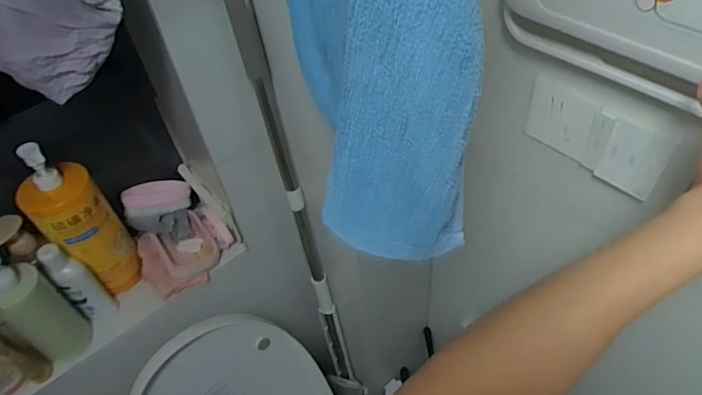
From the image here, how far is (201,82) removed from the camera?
26.66 inches

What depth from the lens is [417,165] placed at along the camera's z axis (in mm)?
237

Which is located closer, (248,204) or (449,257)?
(248,204)

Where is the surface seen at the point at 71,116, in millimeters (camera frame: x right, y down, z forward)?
(-446, -130, 774)

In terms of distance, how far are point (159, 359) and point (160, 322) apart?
8.4 centimetres

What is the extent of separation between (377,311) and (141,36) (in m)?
0.752

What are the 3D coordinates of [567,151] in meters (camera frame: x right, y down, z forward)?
(0.271, -0.058, 0.595)

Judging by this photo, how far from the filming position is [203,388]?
3.012ft

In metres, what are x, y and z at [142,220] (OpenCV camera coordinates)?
(-0.377, 0.041, 0.876)

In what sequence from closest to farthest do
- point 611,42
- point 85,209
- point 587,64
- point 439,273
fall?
1. point 611,42
2. point 587,64
3. point 85,209
4. point 439,273

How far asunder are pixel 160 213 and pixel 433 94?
77.9 centimetres

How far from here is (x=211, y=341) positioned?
870 millimetres

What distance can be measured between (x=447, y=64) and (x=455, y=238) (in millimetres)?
130

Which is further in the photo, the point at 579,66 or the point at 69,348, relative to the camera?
the point at 69,348

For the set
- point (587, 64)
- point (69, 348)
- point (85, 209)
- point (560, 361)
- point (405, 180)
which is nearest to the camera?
point (405, 180)

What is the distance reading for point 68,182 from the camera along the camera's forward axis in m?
0.748

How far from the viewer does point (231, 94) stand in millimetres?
745

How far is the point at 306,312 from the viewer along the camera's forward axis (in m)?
1.145

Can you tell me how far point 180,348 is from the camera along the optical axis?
2.722 ft

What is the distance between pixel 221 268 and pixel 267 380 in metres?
0.290

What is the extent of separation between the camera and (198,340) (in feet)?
2.796

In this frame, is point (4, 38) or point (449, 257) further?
point (449, 257)

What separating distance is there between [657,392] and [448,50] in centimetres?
111.7
